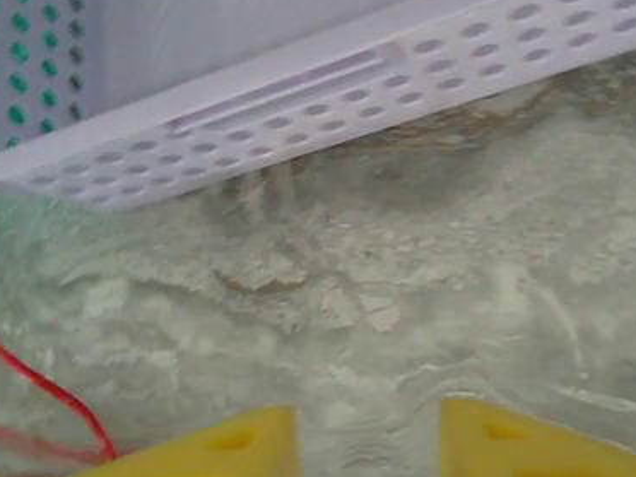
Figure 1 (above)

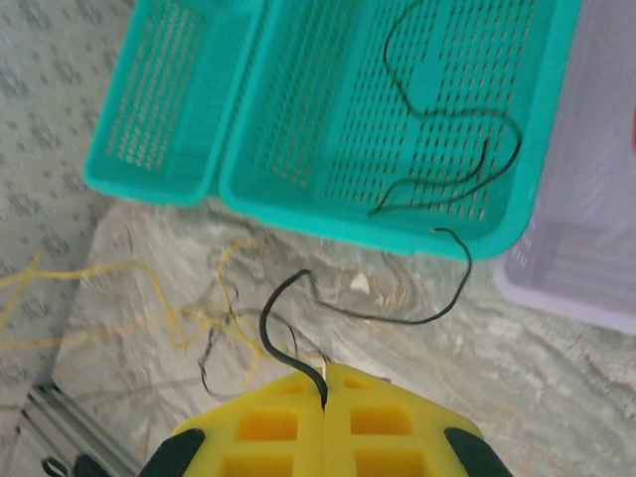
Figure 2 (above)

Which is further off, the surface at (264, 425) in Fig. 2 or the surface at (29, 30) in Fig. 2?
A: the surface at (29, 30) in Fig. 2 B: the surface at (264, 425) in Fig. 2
A

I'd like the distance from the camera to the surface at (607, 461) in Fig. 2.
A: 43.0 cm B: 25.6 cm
B

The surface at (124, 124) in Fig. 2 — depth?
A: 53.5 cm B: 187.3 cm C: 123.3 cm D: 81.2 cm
A

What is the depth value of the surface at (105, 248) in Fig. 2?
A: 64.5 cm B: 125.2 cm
A

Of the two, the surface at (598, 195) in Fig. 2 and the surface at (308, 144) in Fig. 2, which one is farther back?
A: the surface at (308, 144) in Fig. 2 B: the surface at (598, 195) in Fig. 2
A

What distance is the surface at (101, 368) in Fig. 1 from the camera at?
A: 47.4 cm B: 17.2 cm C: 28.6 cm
C

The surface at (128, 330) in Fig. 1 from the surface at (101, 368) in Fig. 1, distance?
1.9 cm

